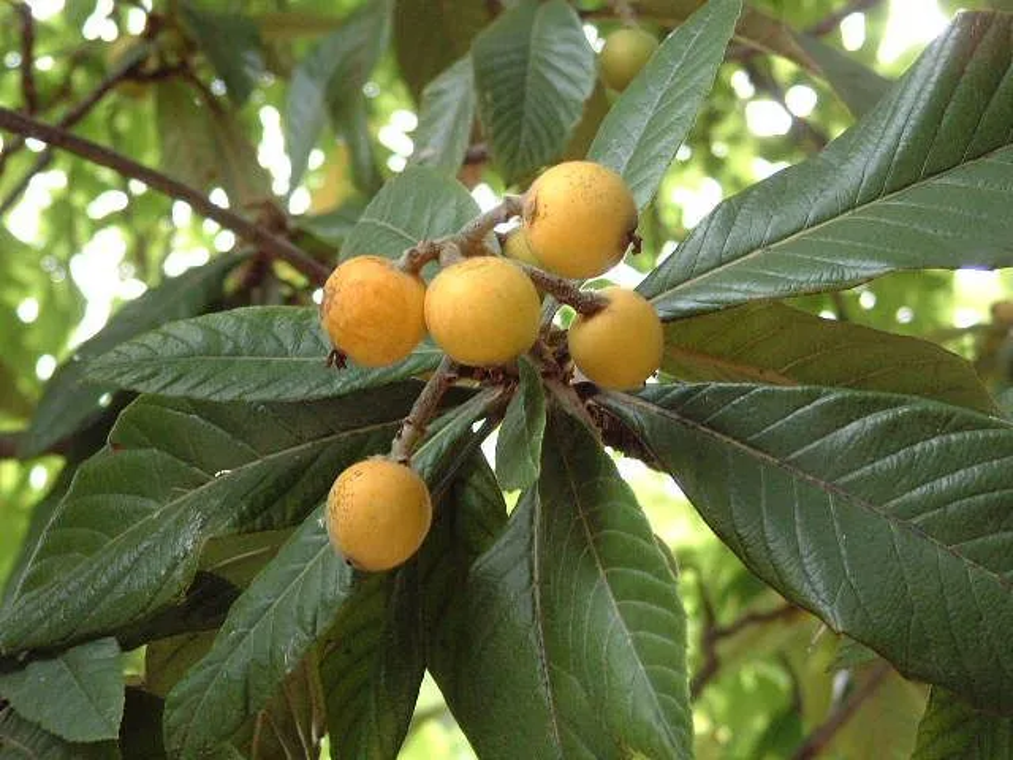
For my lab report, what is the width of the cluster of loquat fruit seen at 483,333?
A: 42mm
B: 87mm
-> B
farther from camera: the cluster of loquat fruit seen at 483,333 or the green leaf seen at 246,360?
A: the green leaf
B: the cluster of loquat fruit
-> A
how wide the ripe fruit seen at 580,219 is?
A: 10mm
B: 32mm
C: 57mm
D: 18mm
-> B
